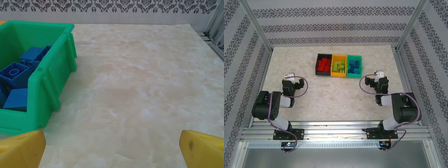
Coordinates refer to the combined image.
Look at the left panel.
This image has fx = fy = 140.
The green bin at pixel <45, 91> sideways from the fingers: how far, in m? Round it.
0.08 m left, approximately.

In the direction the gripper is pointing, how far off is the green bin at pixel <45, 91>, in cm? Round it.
Close to 8 cm.

